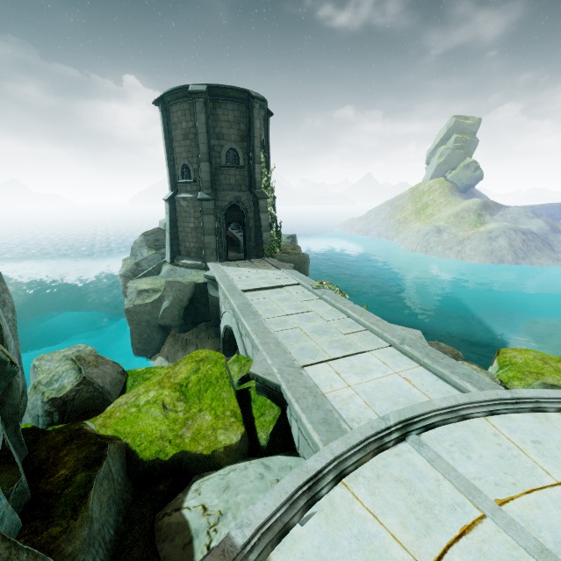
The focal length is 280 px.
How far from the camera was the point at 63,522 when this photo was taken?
128 inches

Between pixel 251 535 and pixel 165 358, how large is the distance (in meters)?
13.7

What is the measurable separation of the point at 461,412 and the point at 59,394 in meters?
8.19

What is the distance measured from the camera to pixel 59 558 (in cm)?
304

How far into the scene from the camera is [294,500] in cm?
368

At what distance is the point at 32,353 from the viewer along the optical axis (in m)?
19.9

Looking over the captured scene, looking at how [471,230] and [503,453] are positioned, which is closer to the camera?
[503,453]

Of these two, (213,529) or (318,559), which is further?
(213,529)

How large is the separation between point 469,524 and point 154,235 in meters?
23.1

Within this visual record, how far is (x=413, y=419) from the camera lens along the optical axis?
4.96 m

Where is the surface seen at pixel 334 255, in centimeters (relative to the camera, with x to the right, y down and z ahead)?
(1203, -574, 6306)

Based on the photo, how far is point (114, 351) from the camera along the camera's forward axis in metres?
20.1

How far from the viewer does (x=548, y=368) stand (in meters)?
9.84

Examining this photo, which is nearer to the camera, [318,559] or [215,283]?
[318,559]

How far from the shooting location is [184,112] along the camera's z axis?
1616 centimetres

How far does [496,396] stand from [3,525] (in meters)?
7.43

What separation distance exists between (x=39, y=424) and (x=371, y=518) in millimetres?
6704

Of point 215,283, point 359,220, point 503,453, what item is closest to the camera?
point 503,453

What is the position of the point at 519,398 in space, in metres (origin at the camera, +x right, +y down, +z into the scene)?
(4.58, 2.25, 5.38)

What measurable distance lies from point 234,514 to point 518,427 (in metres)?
4.99

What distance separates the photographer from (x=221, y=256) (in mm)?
17941

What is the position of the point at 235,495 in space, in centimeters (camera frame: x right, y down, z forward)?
(-70, 337, 441)

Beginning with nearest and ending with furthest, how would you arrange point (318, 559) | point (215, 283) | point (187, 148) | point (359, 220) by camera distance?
point (318, 559) → point (215, 283) → point (187, 148) → point (359, 220)
